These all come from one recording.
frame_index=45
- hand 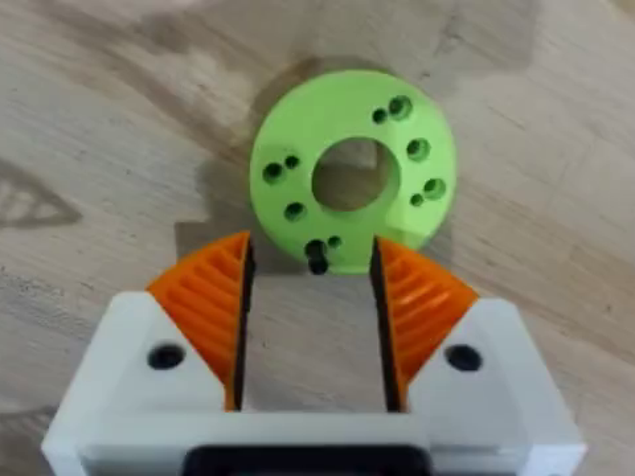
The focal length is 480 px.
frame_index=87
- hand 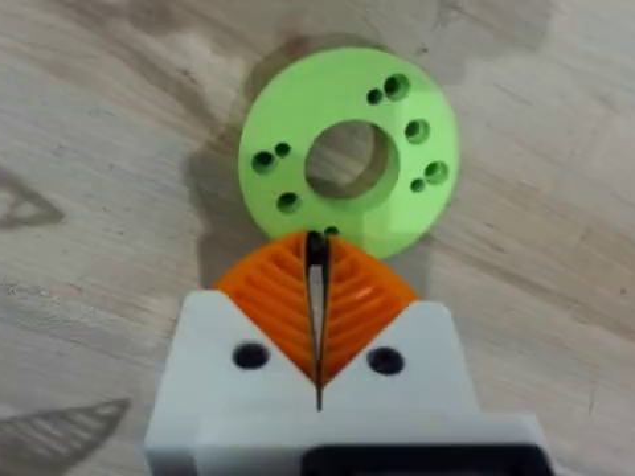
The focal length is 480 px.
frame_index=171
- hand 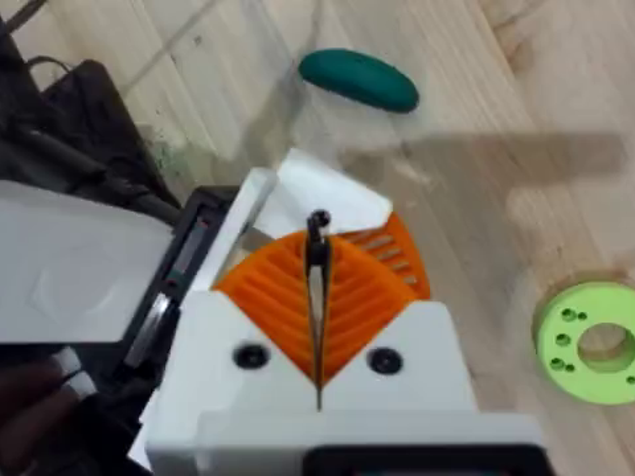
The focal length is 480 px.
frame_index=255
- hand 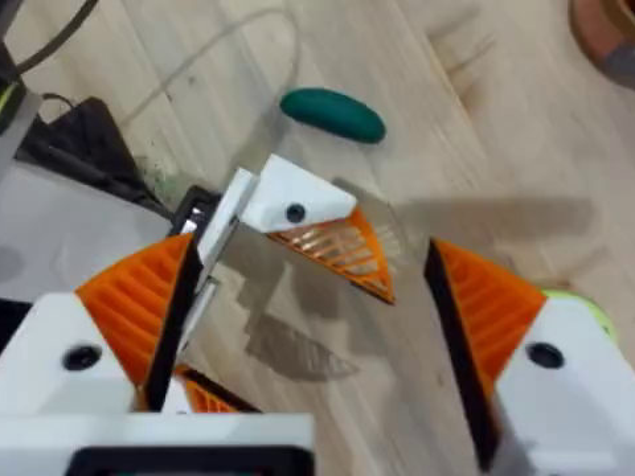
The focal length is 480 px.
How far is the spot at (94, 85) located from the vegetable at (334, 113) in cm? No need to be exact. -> 25 cm
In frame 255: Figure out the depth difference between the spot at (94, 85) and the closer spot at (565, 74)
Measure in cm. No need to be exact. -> 9 cm
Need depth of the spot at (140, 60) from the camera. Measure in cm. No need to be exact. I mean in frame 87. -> 18 cm
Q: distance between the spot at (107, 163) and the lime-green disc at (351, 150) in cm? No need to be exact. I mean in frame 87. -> 10 cm
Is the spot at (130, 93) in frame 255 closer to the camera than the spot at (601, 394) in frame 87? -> no
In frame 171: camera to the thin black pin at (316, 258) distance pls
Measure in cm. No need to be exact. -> 18 cm
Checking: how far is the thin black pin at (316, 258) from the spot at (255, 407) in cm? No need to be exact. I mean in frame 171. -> 8 cm
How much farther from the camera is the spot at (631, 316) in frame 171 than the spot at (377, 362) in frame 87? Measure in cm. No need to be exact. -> 22 cm
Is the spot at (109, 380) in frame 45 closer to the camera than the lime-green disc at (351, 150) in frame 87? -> yes
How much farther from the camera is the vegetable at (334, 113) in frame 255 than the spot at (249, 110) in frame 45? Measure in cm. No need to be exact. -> 18 cm
